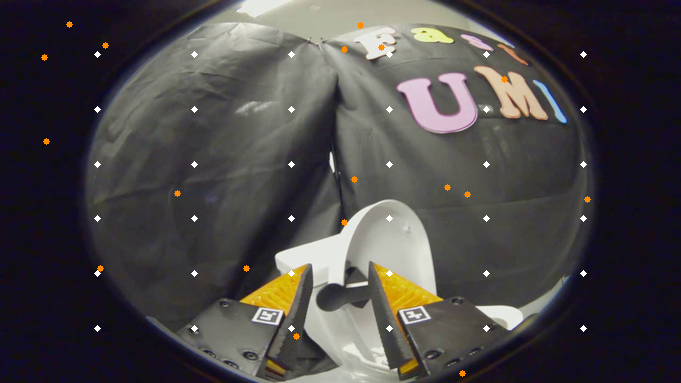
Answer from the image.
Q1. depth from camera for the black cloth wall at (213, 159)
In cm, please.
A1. roughly 34.2 cm

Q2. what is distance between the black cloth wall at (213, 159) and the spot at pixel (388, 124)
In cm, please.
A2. roughly 63.9 cm

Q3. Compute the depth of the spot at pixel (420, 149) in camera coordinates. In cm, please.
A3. roughly 58.8 cm

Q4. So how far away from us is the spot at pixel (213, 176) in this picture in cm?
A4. roughly 34.4 cm

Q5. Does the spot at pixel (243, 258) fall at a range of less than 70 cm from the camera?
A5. yes

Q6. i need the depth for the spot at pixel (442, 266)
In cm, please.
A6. roughly 56.5 cm

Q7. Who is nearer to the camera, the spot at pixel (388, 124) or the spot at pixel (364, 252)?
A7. the spot at pixel (364, 252)

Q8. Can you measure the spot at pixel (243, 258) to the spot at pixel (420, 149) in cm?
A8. roughly 70.9 cm

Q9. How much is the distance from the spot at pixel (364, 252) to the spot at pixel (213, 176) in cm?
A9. roughly 40.4 cm

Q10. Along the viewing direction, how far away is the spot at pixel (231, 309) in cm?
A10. roughly 5.7 cm

